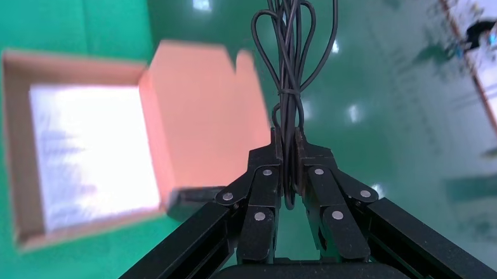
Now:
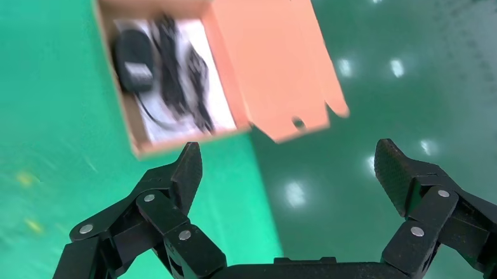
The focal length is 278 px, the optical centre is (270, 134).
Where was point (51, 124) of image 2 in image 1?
out of view
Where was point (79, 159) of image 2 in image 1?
out of view
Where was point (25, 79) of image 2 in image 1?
out of view
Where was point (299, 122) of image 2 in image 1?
hidden
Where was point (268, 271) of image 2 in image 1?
on the gripper
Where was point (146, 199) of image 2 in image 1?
on the gripper
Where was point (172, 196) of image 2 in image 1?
on the gripper
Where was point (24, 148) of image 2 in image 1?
out of view
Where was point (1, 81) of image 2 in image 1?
out of view
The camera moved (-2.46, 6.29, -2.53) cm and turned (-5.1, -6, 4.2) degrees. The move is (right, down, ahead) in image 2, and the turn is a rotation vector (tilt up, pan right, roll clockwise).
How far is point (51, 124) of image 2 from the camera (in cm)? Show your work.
Match in image 1: out of view, so can't triangulate
Depth: about 36.5 cm
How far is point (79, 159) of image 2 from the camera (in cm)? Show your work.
Match in image 1: out of view, so can't triangulate
Depth: about 37.1 cm
